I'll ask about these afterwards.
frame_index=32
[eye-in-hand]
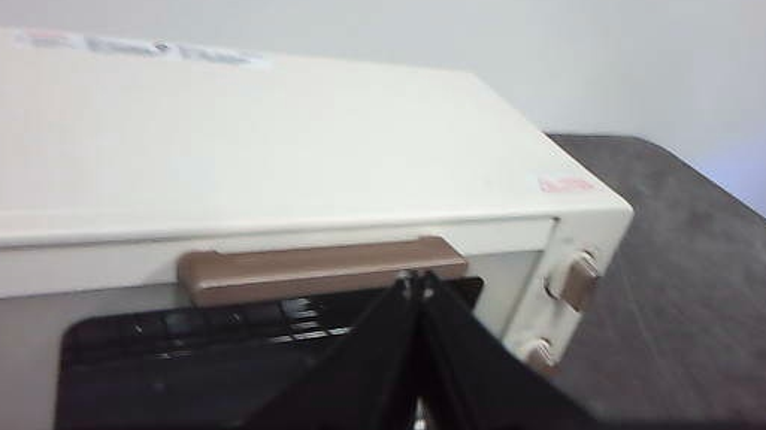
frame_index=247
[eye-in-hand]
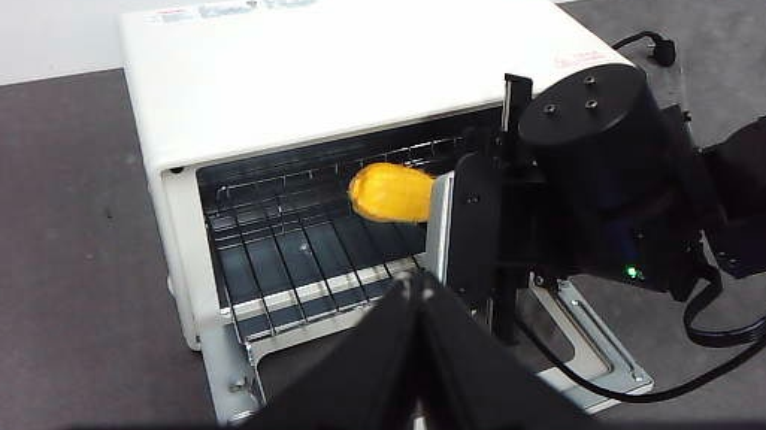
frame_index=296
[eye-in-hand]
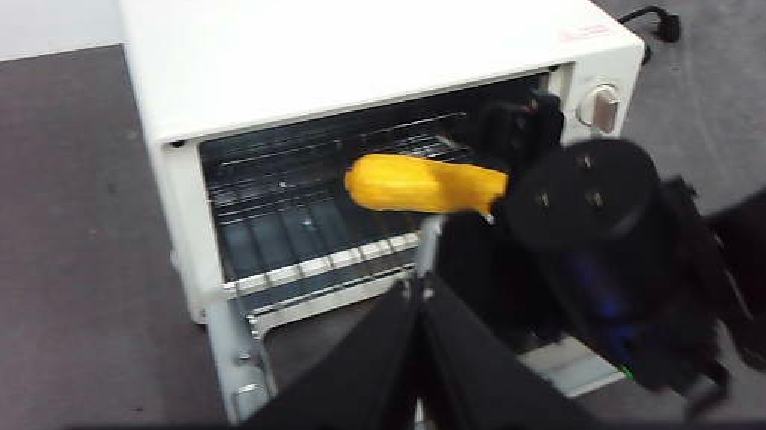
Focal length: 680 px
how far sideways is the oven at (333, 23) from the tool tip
63 millimetres left

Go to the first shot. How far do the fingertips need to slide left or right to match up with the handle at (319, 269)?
43 millimetres left

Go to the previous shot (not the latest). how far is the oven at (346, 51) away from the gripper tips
400 millimetres

